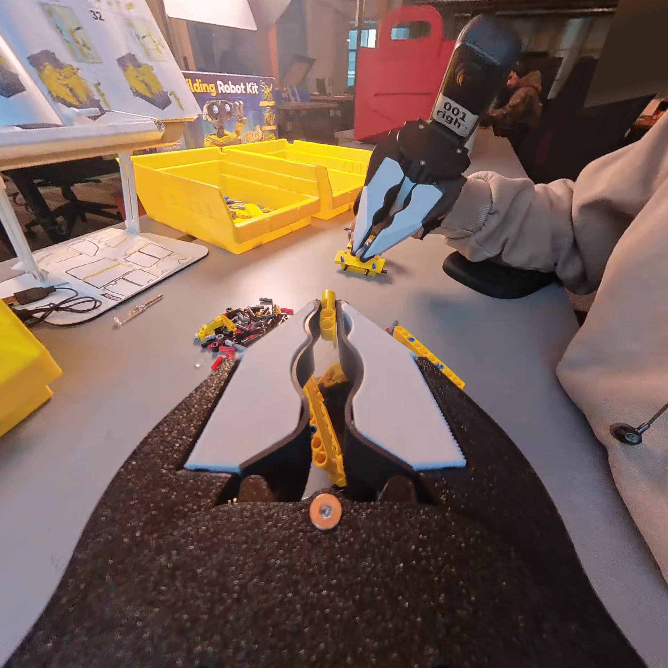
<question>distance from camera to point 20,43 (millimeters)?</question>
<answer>about 253 millimeters</answer>
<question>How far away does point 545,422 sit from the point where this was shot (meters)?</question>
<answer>about 0.237 meters</answer>
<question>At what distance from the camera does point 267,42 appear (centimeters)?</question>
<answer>about 62.0 centimeters</answer>
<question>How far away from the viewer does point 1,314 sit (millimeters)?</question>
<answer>about 190 millimeters</answer>
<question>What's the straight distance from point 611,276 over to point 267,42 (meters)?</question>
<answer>about 0.805 meters</answer>
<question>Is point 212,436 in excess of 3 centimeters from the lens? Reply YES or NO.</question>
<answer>YES</answer>
